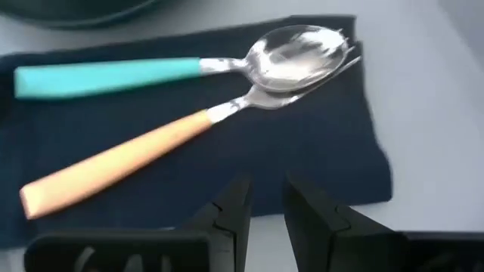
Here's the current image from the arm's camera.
Query: Find which of the teal-handled spoon at (x=106, y=75) and the navy napkin at (x=310, y=151) is closer to the robot's fingertips.
A) the teal-handled spoon
B) the navy napkin
Result: B) the navy napkin
Query: Side offset from my fingertips to the orange-handled fork at (x=113, y=163)?
A) right by 3.2 inches
B) left by 3.2 inches
Result: B) left by 3.2 inches
